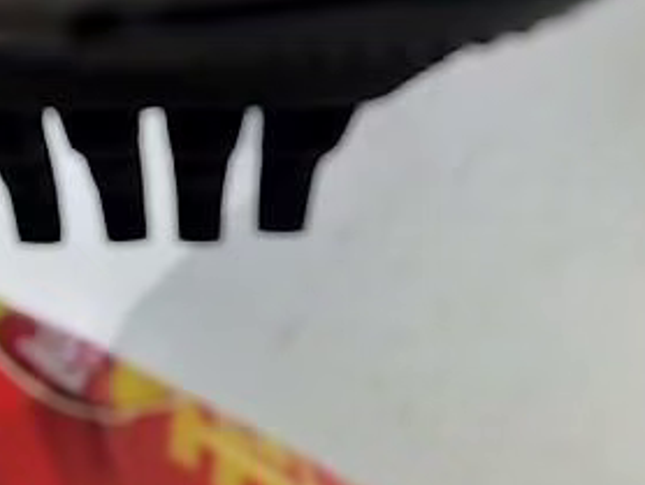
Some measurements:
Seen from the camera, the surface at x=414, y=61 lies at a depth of 0.076 metres.
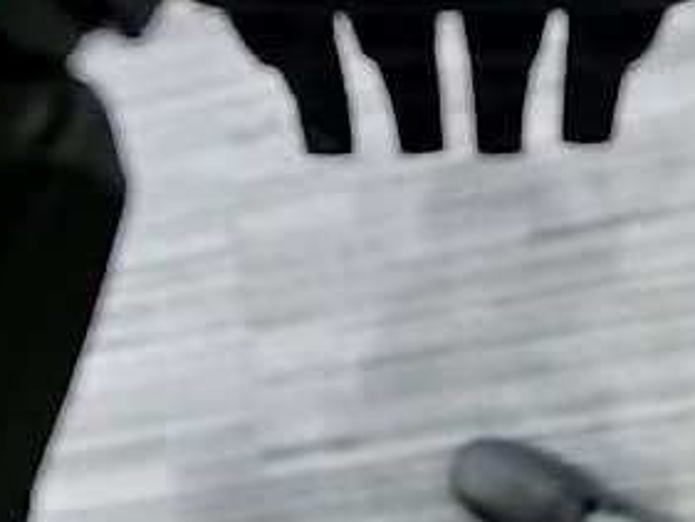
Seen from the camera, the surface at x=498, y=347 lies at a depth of 0.617 metres.
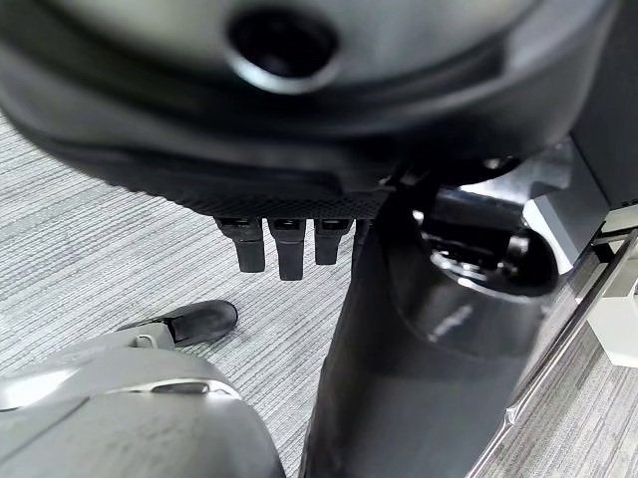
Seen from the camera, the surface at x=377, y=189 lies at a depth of 0.074 metres.
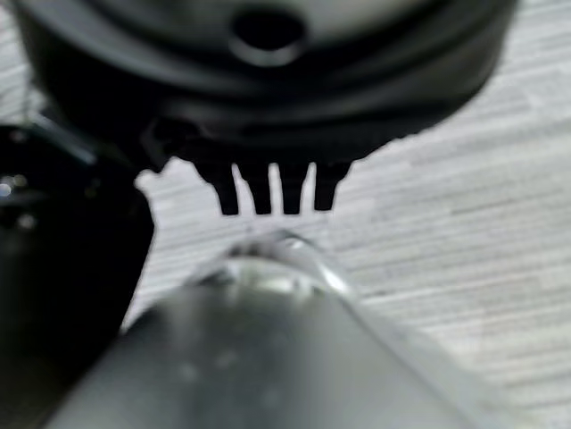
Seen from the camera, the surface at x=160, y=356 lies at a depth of 0.115 metres.
